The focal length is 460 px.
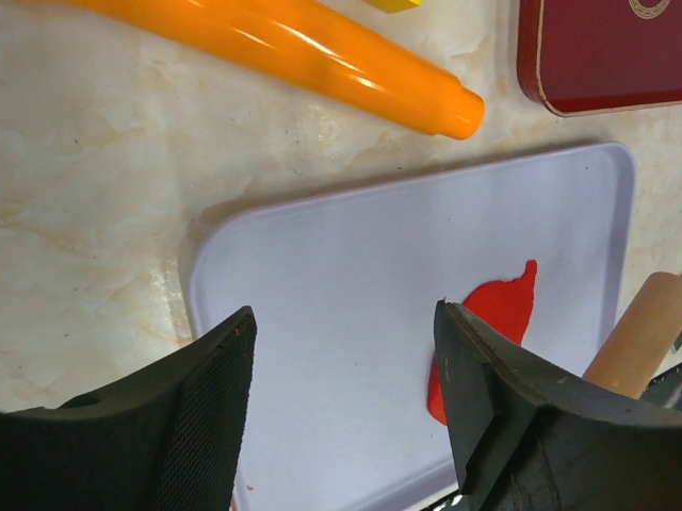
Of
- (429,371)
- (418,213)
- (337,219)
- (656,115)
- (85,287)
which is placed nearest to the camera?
(85,287)

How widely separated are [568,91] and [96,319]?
0.291 meters

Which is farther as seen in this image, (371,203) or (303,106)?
(371,203)

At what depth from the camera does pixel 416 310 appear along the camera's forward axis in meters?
0.275

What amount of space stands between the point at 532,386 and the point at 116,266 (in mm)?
173

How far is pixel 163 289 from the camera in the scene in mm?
208

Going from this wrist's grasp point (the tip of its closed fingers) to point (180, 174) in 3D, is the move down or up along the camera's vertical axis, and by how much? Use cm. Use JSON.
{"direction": "up", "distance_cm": 5.4}

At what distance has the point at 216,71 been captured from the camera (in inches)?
7.59

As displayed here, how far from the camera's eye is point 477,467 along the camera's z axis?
0.112 metres

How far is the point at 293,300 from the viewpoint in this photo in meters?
0.236

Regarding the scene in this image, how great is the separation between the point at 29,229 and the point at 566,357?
0.360 m

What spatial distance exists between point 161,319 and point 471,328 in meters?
0.146

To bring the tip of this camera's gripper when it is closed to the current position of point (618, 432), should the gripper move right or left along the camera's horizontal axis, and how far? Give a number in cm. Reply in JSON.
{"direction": "right", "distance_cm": 3.0}

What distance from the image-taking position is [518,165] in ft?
0.919

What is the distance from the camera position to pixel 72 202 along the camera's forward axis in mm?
183

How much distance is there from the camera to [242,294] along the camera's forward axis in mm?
223

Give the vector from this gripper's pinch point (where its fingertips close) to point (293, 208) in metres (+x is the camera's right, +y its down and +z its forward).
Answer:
(-0.026, -0.042, 0.071)

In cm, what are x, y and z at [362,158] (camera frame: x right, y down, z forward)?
(1.1, -4.9, 23.4)

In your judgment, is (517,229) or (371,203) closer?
(371,203)

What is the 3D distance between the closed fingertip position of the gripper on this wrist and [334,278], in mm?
95

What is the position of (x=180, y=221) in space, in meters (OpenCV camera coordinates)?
(-0.070, -0.015, 0.203)

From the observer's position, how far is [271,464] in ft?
0.850

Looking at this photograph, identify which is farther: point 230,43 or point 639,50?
point 639,50

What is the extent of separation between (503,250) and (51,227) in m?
0.246

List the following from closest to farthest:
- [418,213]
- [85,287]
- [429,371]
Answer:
[85,287], [418,213], [429,371]

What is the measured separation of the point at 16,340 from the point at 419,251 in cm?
19.5

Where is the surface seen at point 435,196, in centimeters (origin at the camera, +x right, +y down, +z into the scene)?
(5.3, -3.3, 25.8)
